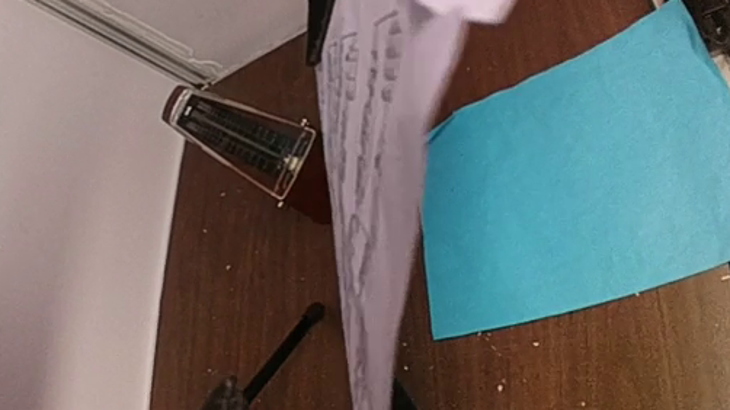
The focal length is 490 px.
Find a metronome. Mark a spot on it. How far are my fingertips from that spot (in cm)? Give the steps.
Where the fingertips would meet: pixel (307, 399), depth: about 9.3 cm
Metronome: pixel (278, 153), depth: about 48.6 cm
Forward = object depth - fingertip depth = 48.6 - 9.3 = 39.3 cm
Right of the fingertips: about -2.4 cm
Down from the fingertips: about -4.5 cm
Total distance = sqrt(forward^2 + right^2 + down^2) = sqrt(39.3^2 + (-2.4)^2 + (-4.5)^2) = 39.6 cm
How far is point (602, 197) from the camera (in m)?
0.33
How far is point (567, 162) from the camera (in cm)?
36.2
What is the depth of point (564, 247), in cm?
33.8
